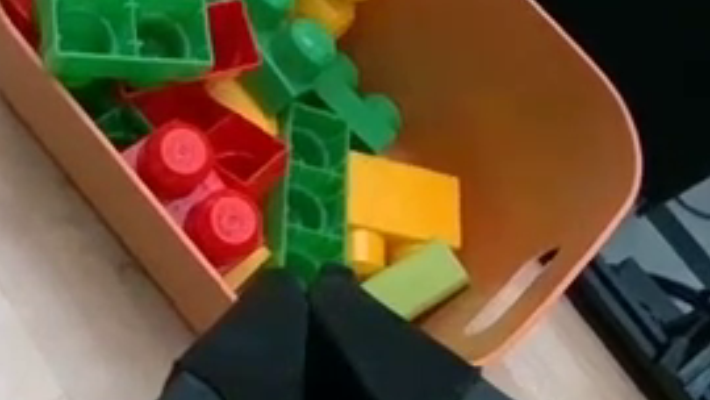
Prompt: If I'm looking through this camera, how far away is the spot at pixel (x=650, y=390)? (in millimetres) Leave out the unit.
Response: 470

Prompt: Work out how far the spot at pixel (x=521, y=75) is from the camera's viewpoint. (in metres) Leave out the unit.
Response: 0.393

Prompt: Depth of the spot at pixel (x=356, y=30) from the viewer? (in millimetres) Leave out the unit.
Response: 433

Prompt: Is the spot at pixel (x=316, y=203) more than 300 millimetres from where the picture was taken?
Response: Yes.

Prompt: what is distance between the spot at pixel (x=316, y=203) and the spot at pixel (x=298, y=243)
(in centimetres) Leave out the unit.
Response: 2.2

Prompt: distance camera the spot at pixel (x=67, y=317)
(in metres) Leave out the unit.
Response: 0.351

